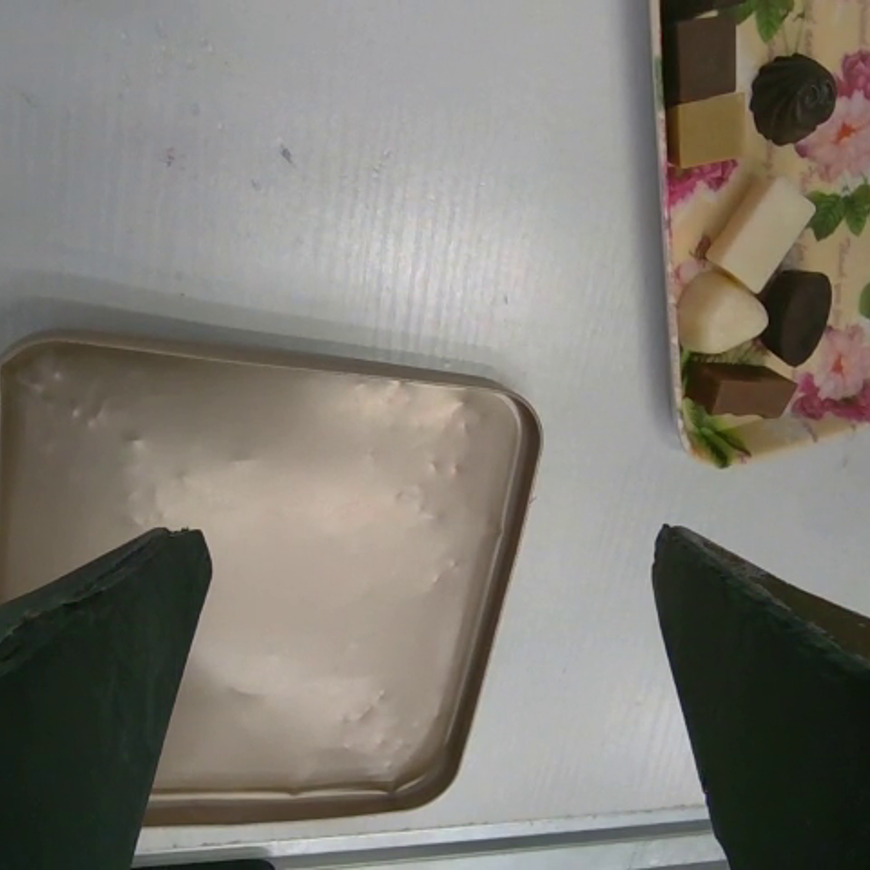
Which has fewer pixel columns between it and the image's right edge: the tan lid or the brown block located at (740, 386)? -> the brown block
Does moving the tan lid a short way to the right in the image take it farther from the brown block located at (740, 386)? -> no
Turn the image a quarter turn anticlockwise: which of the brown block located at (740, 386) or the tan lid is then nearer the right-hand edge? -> the tan lid
